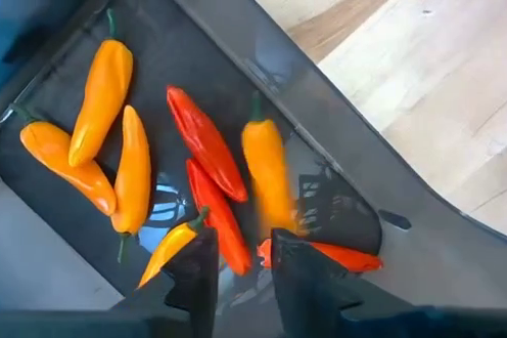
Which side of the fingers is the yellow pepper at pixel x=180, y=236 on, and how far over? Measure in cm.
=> left: 2.7
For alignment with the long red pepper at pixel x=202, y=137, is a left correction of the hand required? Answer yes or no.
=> yes
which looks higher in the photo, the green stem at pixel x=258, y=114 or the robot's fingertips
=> the green stem at pixel x=258, y=114
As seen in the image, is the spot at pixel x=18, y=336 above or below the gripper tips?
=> below
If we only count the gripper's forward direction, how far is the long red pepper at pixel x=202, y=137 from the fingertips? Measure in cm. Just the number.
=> 4.8
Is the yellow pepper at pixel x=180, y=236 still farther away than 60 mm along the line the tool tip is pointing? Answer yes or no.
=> no
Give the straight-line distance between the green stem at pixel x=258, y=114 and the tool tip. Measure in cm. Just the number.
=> 6.9
